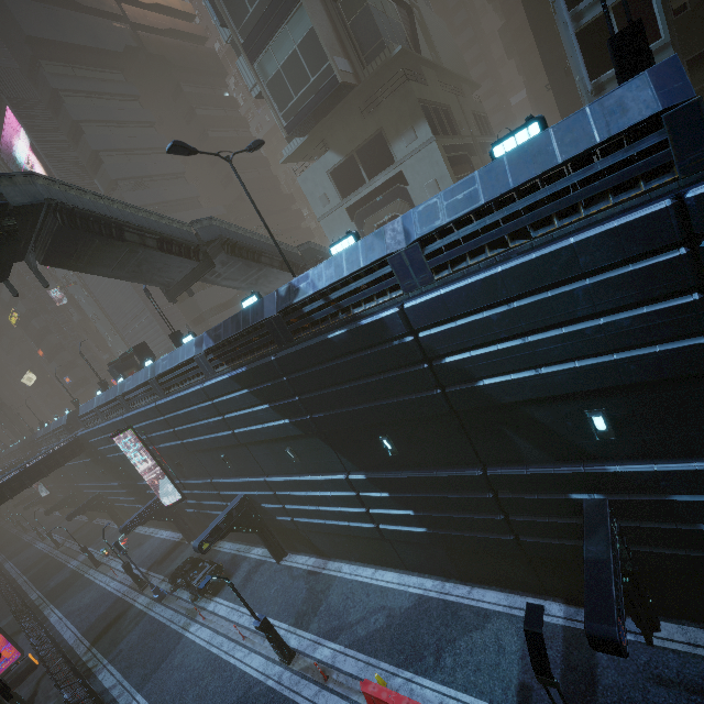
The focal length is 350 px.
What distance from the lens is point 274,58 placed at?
82.4 feet

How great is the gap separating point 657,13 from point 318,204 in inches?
912

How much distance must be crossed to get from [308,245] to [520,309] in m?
18.5

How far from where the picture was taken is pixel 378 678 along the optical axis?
1264cm

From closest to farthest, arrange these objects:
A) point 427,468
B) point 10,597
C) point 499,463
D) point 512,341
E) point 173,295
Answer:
point 512,341
point 499,463
point 427,468
point 173,295
point 10,597

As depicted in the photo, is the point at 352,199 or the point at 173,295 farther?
the point at 352,199

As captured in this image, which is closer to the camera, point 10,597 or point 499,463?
point 499,463

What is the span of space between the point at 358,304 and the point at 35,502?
73.7 metres

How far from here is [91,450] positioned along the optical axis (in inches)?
1314

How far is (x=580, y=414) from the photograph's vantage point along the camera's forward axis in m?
9.05

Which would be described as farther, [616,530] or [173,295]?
[173,295]

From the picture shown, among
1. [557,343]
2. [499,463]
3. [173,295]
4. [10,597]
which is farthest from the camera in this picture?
[10,597]

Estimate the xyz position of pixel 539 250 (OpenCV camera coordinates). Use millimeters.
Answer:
(4096, -2222, 7688)

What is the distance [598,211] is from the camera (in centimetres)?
738

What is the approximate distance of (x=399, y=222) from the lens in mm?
10062

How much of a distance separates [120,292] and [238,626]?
35398mm

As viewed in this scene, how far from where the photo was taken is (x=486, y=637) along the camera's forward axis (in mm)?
12508

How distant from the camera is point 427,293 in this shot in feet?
31.8

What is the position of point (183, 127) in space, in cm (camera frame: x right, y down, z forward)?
(-2304, -3069, 4803)

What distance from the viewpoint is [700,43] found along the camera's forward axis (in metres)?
14.9

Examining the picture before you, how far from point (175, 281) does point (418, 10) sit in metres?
31.9

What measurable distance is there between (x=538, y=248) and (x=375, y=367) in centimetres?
566

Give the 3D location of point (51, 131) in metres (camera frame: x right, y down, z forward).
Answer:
(-29.97, -21.97, 35.06)
